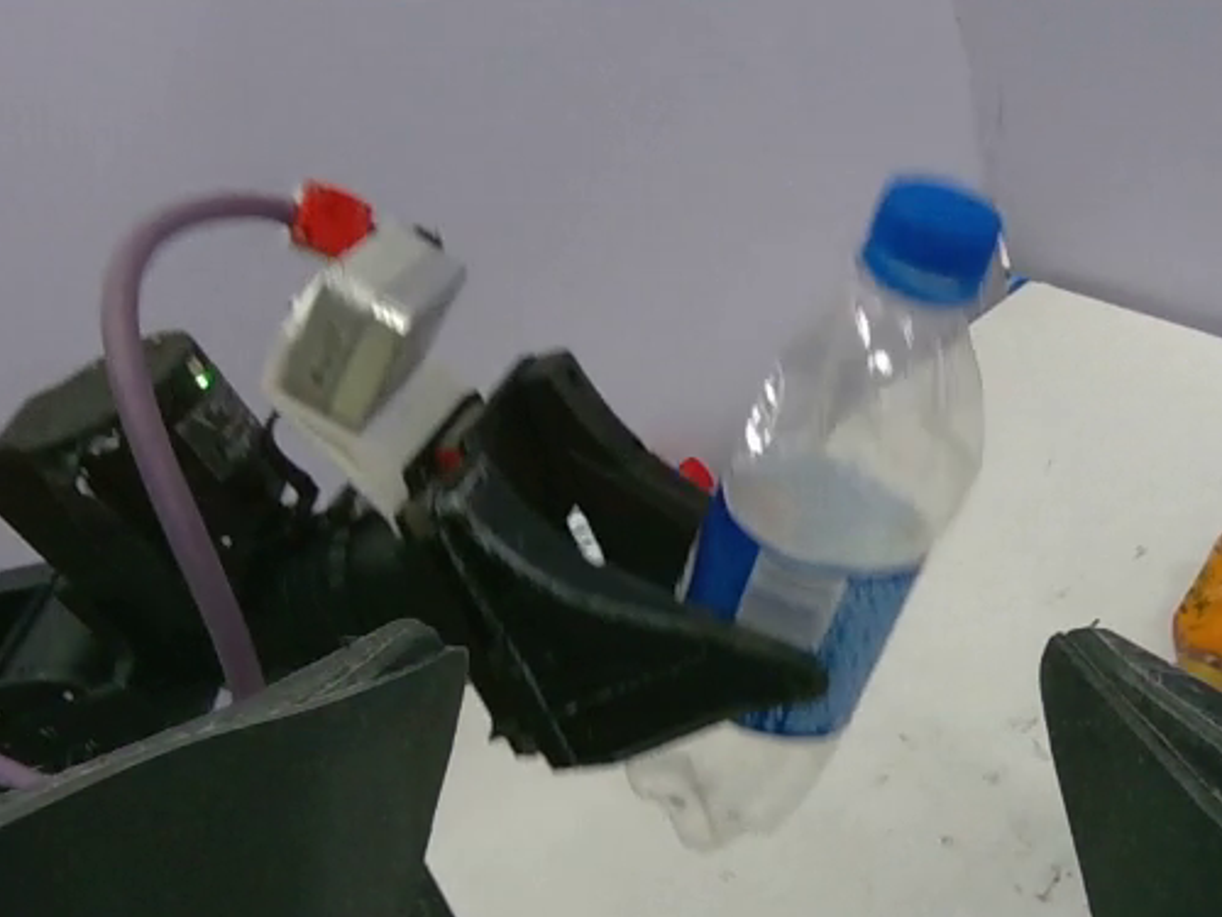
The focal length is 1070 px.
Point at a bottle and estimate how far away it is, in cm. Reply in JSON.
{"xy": [844, 480], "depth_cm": 26.5}
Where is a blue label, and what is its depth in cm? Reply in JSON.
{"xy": [824, 607], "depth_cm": 29.1}
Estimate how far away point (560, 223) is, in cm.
74.2
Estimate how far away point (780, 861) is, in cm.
60.0
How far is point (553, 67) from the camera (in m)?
0.699
